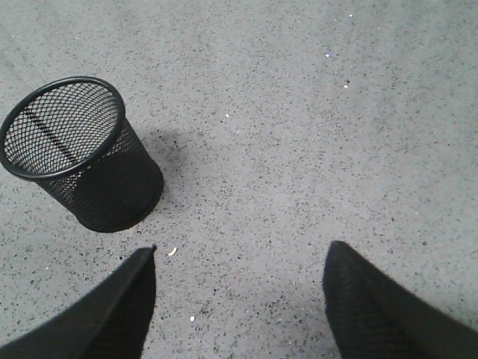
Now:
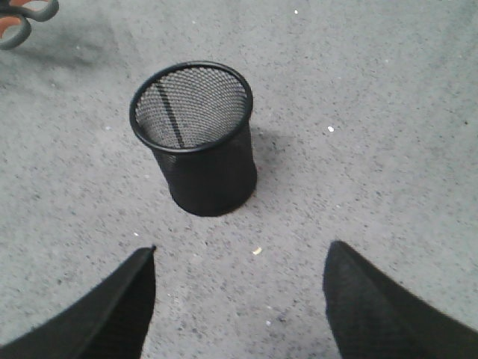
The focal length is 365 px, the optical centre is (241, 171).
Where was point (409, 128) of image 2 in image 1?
[298, 98]
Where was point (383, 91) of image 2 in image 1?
[270, 68]
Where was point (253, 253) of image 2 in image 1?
[169, 254]
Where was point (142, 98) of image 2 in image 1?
[10, 131]
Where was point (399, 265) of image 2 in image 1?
[306, 229]
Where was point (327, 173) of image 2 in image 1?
[229, 158]
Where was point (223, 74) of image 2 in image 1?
[92, 85]
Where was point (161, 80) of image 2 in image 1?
[30, 106]
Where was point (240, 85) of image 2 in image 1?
[109, 93]
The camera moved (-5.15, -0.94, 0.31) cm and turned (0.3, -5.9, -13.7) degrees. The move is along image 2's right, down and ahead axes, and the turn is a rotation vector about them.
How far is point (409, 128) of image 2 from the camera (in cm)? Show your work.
Match in image 1: (298, 98)
Lens distortion: small
Corrected for the turn = (298, 98) rotated by (-0.3, 5.9, 13.7) degrees = (353, 119)
Parallax in x = 353 − 409 = -56 px
Pixels from centre = 353 − 241 = 112 px
Depth = (focal length × move right − pixels from centre × move ahead) / parallax = (365 × (-5.15) − 112 × 0.31) / (-56) = (-1879.75 − 34.72) / (-56) = -1914.47 / (-56) = 34.2 cm
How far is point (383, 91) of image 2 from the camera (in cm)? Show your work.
Match in image 1: (270, 68)
Lens distortion: small
Corrected for the turn = (270, 68) rotated by (-0.3, 5.9, 13.7) degrees = (332, 83)
Parallax in x = 332 − 383 = -51 px
Pixels from centre = 332 − 241 = 91 px
Depth = (focal length × move right − pixels from centre × move ahead) / parallax = (365 × (-5.15) − 91 × 0.31) / (-51) = (-1879.75 − 28.21) / (-51) = -1907.96 / (-51) = 37.4 cm
